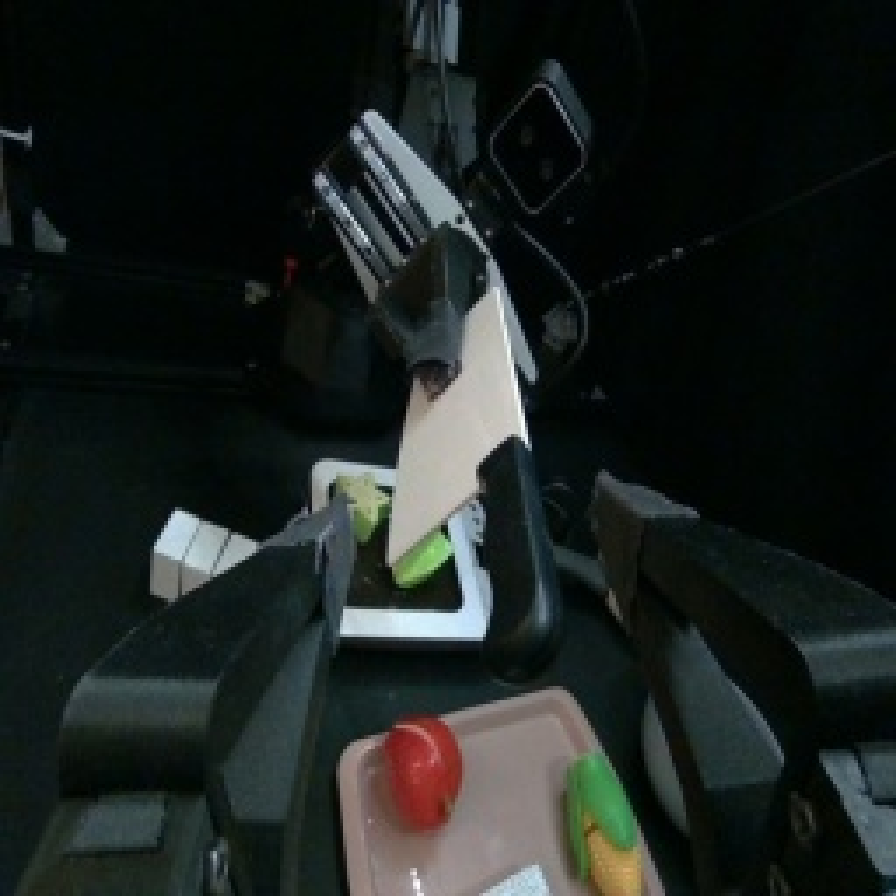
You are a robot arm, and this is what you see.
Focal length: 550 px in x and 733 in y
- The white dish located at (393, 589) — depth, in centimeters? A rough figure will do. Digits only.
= 42
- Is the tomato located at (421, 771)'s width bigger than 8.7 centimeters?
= no
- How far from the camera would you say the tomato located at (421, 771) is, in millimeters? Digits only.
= 337
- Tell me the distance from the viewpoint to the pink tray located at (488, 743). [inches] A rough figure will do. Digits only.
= 16
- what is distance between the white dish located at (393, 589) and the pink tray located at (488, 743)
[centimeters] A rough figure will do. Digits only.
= 11
